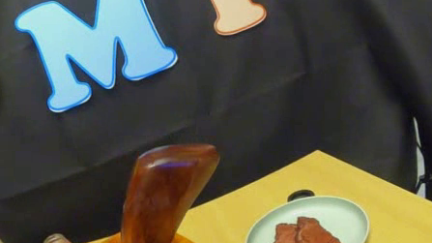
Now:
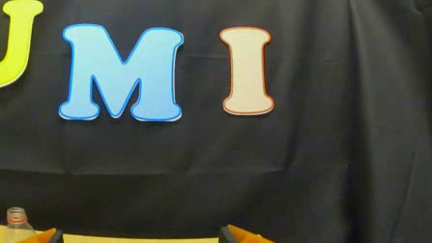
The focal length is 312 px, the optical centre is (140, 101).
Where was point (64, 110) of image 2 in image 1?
[54, 104]
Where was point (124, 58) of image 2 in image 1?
[91, 23]
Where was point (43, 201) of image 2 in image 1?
[78, 208]
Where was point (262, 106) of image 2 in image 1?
[254, 15]
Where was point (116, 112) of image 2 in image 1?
[109, 82]
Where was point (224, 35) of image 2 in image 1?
out of view
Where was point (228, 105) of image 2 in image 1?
[220, 27]
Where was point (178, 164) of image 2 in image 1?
[199, 112]
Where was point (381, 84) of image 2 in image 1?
out of view
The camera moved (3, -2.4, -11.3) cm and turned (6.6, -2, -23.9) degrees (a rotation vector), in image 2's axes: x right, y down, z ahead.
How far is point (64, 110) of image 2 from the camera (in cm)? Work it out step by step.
Match in image 1: (54, 104)
Lens distortion: small
Corrected for the turn = (54, 104) rotated by (-6.6, 2, 23.9) degrees = (64, 106)
Disparity in y = 106 - 110 = -4 px, too small to triangulate
Estimated depth ~ 95.6 cm
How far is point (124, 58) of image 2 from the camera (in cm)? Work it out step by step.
Match in image 1: (91, 23)
Lens distortion: too large to triangulate
Estimated depth ~ 97.4 cm
